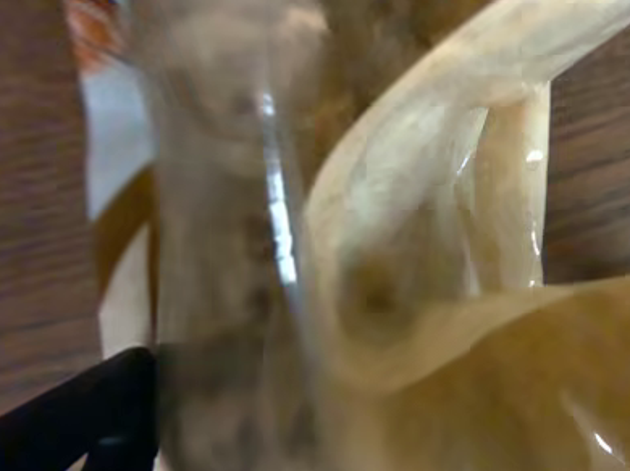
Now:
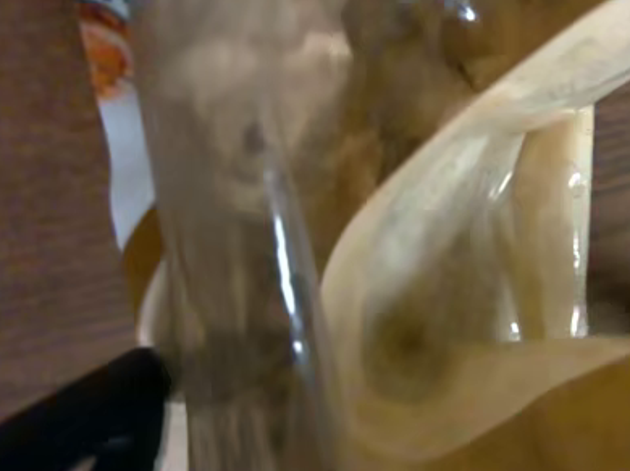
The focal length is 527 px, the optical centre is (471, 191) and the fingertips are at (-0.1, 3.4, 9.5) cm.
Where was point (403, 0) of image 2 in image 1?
out of view
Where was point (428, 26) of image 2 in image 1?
[398, 3]
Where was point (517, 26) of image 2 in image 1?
[473, 1]
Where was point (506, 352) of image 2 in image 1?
[465, 306]
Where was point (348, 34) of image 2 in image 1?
[325, 10]
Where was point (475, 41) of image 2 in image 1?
[439, 16]
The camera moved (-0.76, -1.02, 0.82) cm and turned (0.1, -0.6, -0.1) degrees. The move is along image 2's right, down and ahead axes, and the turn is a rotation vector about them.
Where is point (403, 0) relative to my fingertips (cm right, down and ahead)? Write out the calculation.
In image 1: out of view, so can't triangulate
Depth ≈ 9.2 cm
Right of the camera = (x - centre x) × depth / focal length = (403 - 471) × 9.2 / 527 = -1.2 cm
Down from the camera = (y - centre y) × depth / focal length = (0 - 191) × 9.2 / 527 = -3.3 cm
Offset = (right, down, depth) - fingertips = (-1.2, -3.3, 9.2) - (-0.1, 3.4, 9.5) = (-1.1, -6.7, -0.3) cm
Between the fingers? no
